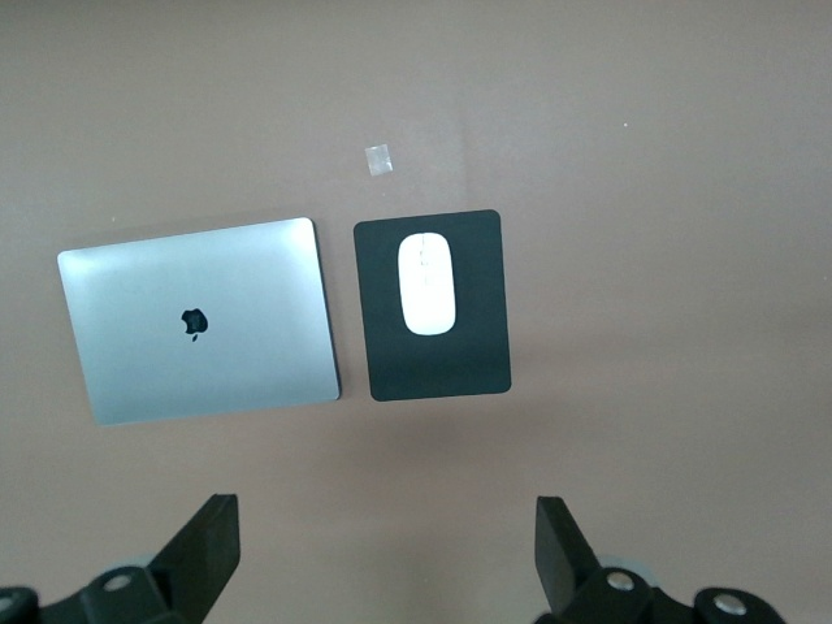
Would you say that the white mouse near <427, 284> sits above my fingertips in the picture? Yes.
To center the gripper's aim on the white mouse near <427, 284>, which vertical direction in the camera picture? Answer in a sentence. Camera frame says up.
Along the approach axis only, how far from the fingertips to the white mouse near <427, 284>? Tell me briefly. The white mouse near <427, 284>: 40.9 cm.
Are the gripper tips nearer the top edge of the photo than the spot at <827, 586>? Yes.
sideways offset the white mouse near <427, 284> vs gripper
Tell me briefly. About 1.7 cm right.
